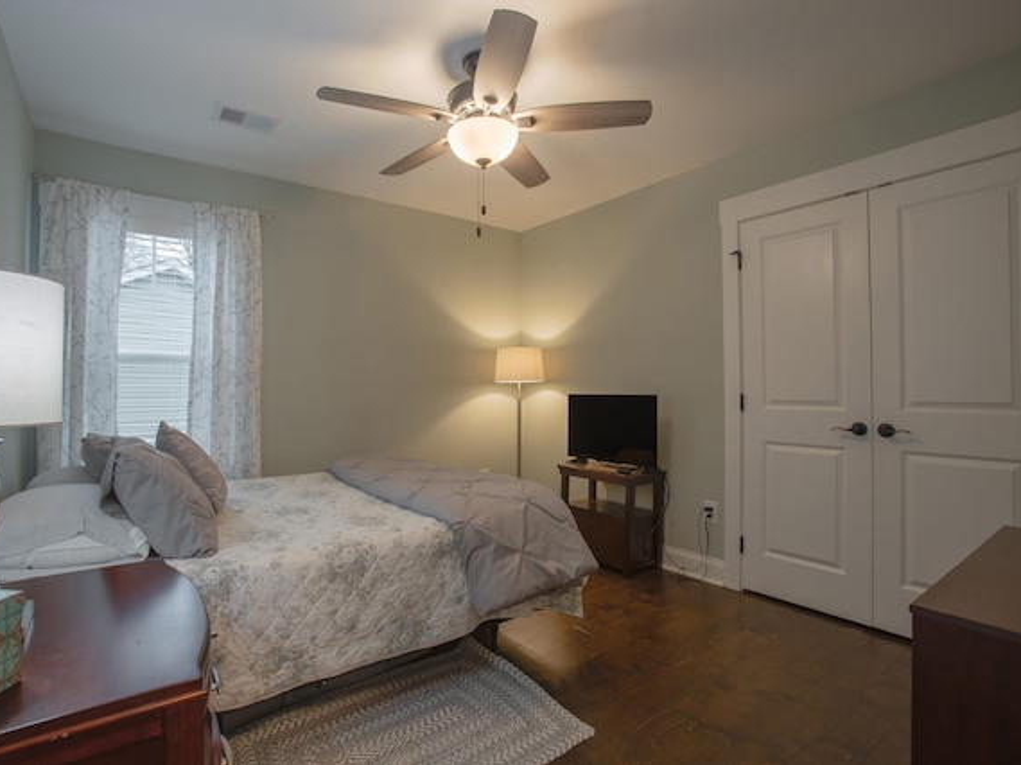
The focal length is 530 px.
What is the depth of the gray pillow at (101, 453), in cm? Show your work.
Opposite edges: (94, 481), (143, 439)
Physical size ≈ 24.9 cm
Size in the image = √((143 - 94)² + (481 - 439)²) = 65 px
Depth = focal length × physical size / size in the image = 530 × 24.9 / 65 = 203.0 cm
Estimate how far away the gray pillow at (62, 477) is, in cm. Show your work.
Opposite edges: (25, 486), (99, 480)
Physical size ≈ 29.4 cm
Size in the image = √((99 - 25)² + (486 - 480)²) = 74 px
Depth = focal length × physical size / size in the image = 530 × 29.4 / 74 = 210.6 cm
